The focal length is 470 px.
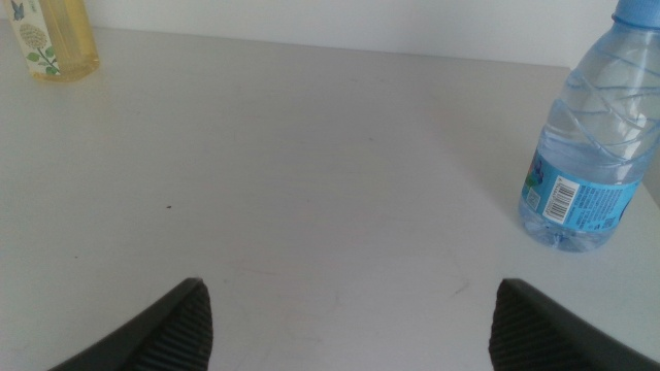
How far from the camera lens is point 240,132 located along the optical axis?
443mm

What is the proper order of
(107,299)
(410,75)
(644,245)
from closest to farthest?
(107,299) < (644,245) < (410,75)

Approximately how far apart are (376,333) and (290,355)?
5.2 centimetres

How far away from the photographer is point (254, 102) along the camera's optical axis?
0.492 meters

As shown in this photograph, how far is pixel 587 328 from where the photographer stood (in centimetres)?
9.0

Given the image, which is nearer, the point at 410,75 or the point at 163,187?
the point at 163,187

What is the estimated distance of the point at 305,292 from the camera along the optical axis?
11.65 inches

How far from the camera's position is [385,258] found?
0.322 meters

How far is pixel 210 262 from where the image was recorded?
0.313 m

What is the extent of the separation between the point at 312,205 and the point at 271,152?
0.083 meters

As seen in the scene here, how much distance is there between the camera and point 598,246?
1.109 feet

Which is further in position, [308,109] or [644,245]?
[308,109]

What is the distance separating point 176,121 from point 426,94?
0.268 m

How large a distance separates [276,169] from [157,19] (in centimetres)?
35.4

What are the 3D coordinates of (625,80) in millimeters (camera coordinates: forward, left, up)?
(266, -167, 59)

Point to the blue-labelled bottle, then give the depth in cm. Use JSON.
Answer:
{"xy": [583, 155], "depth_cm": 28.5}

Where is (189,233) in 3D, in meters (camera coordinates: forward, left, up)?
(0.333, 0.100, -0.034)

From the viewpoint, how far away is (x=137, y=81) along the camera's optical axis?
20.42 inches
